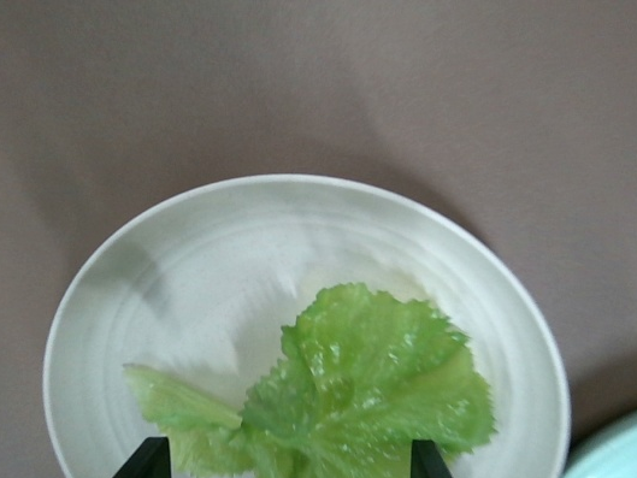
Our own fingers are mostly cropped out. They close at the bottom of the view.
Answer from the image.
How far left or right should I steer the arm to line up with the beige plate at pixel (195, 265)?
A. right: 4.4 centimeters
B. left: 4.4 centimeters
B
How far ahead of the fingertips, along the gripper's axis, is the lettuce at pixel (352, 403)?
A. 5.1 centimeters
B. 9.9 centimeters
A
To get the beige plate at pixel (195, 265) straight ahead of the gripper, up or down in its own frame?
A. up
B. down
A
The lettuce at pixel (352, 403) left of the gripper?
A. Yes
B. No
B
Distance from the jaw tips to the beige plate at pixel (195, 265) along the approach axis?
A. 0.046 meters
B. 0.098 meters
A
